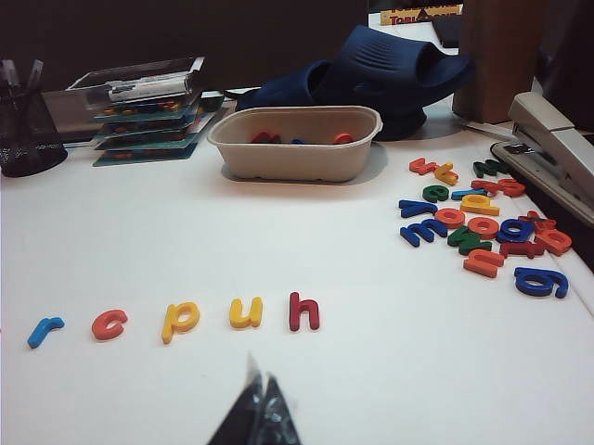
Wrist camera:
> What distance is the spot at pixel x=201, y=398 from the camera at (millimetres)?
roughly 247 mm
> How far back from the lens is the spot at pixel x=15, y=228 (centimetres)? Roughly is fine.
roughly 44 cm
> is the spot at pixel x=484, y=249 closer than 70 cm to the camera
yes
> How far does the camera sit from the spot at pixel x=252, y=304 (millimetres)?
roughly 302 mm
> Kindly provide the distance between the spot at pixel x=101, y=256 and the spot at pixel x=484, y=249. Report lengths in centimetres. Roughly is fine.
roughly 32 cm
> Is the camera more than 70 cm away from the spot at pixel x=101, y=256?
no
